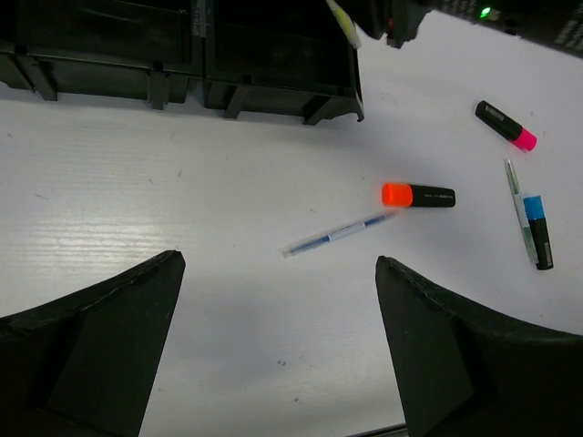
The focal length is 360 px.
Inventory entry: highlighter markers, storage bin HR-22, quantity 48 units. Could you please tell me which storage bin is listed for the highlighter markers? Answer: Storage bin HR-22.
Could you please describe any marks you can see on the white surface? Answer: The white surface has a few small dark specks scattered across it.
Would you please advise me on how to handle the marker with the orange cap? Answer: Please grip it gently around its black body so that the cap stays on.
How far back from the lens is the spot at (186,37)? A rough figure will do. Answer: 14 inches
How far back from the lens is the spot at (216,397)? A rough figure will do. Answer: 13 inches
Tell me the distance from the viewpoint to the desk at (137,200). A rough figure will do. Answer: 13 inches
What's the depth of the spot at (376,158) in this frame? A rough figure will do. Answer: 17 inches
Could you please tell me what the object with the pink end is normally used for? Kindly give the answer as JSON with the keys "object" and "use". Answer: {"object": "highlighter marker", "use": "highlighting or marking text"}
